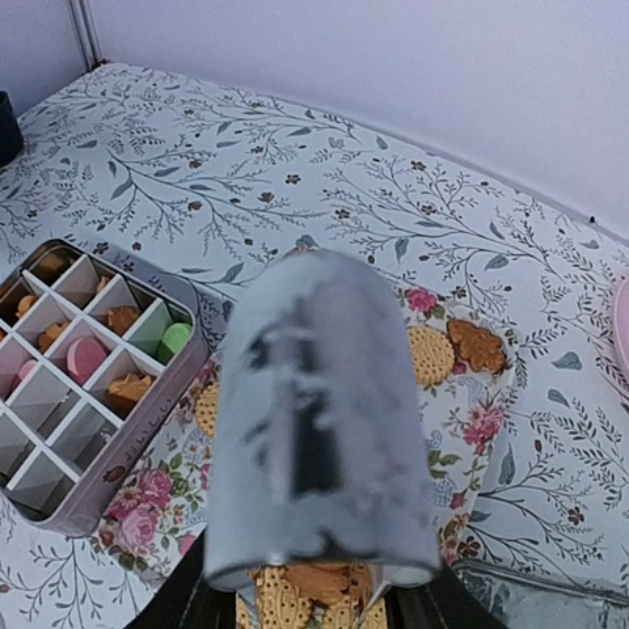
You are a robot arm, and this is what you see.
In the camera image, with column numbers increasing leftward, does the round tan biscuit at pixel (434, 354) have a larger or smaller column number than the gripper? smaller
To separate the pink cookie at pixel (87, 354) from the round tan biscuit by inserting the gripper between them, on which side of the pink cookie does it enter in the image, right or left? right
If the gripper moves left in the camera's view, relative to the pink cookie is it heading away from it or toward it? toward it
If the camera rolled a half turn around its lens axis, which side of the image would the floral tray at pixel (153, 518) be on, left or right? right
